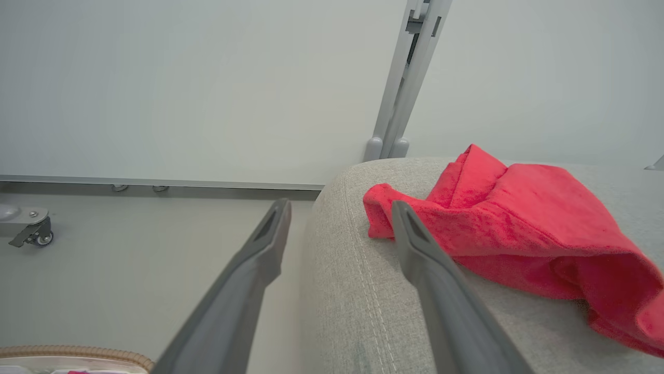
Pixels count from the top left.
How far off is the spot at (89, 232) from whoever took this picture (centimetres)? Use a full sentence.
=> In this image, the depth of the spot at (89, 232) is roughly 57.2 centimetres.
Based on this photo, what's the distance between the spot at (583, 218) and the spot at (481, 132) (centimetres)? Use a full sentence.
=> Between the spot at (583, 218) and the spot at (481, 132), the distance is 56.3 centimetres.
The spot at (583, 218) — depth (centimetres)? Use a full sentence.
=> The z-distance from the camera to the spot at (583, 218) is 15.2 centimetres.
